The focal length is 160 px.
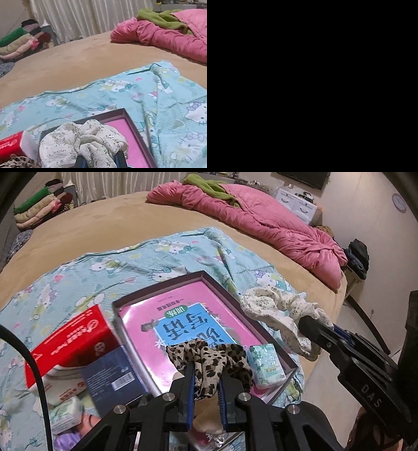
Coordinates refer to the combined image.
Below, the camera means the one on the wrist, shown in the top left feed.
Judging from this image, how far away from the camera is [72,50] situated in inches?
50.83

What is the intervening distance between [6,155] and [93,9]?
281.5 centimetres

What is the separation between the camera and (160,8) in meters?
2.727

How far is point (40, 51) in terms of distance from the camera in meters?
1.740

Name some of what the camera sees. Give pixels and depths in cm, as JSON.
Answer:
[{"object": "cream floral scrunchie", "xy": [78, 140], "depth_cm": 12.6}]

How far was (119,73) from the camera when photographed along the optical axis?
66.6 cm

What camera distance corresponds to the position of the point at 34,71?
3.443ft

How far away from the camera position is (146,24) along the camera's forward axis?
37.06 inches

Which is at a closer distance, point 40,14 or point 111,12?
point 40,14

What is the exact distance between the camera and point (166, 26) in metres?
0.900

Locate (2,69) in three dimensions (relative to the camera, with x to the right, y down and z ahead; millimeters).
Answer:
(-1019, -190, 1387)

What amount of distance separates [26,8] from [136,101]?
278.0cm

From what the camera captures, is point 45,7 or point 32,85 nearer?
point 32,85

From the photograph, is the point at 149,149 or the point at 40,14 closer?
the point at 149,149

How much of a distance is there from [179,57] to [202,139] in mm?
527

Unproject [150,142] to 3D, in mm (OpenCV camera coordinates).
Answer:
(93, 113, 287)

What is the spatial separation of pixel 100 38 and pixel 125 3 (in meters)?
1.727

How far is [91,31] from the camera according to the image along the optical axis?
2.803 meters
